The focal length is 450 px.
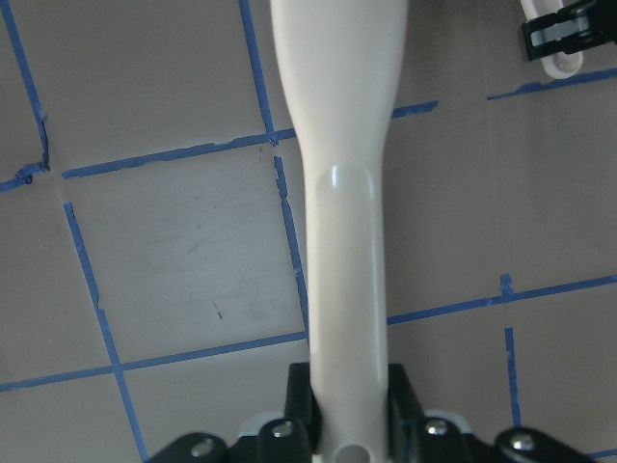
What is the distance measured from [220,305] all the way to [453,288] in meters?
0.28

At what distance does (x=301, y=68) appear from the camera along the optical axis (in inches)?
4.91

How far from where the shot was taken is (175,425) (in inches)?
22.37

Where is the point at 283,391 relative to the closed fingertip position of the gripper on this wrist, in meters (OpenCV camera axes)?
(-0.047, 0.140, 0.400)

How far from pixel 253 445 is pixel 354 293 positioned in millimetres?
47

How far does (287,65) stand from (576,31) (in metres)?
0.30

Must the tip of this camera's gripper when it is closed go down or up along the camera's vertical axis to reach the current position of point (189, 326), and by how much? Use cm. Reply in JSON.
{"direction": "down", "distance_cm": 5.4}

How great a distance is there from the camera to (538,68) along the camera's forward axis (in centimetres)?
47.7

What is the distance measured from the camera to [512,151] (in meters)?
0.50

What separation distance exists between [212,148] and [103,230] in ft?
0.51

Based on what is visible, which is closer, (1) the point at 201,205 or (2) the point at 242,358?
(1) the point at 201,205

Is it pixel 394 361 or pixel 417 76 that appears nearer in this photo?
pixel 417 76

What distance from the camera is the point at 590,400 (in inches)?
22.56

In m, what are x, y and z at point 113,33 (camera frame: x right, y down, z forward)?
(-0.203, -0.206, 0.459)

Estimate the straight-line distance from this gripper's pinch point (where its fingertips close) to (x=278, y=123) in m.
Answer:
0.37

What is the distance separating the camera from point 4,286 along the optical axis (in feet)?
1.70

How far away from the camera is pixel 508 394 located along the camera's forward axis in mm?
567

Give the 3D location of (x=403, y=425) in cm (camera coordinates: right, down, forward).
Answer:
(2.6, 5.3, 12.4)

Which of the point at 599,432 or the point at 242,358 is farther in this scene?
the point at 599,432

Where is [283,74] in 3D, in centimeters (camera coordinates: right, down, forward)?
(-0.8, -4.6, 13.0)

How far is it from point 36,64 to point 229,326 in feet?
1.16

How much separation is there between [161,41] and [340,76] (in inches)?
16.07

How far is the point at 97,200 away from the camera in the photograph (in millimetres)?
498

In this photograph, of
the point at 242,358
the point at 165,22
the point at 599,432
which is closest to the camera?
the point at 165,22

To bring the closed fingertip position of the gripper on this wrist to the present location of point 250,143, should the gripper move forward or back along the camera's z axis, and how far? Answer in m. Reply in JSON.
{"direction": "forward", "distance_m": 0.328}

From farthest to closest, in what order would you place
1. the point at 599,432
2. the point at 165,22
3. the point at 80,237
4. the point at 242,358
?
the point at 599,432, the point at 242,358, the point at 80,237, the point at 165,22

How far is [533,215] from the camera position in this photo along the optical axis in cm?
51.4
